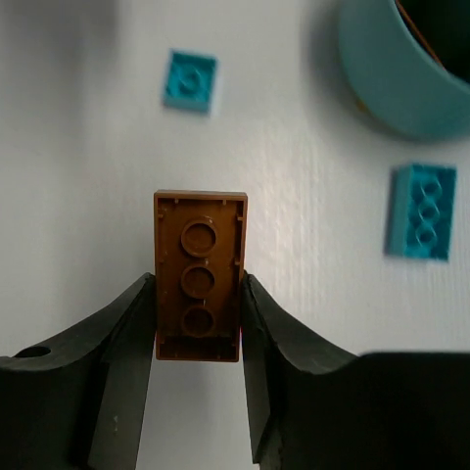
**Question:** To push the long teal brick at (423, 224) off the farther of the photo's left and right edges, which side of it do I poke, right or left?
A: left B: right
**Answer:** B

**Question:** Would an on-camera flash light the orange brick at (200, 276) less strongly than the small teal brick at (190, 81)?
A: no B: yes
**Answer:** A

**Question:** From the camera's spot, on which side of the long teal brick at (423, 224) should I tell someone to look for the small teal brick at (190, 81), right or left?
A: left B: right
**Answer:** A

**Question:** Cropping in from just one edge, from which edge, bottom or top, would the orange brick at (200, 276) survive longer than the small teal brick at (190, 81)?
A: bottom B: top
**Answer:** B

